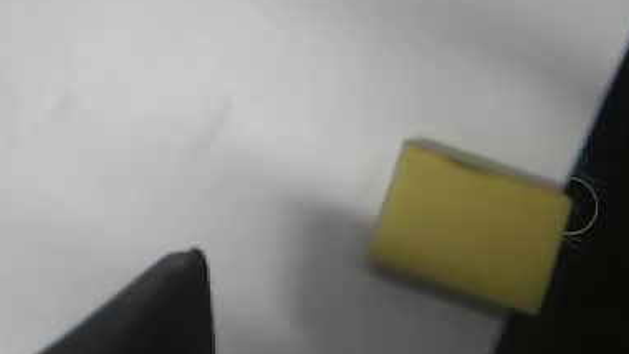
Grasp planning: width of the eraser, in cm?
3.1 cm

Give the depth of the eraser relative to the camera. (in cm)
14.1 cm

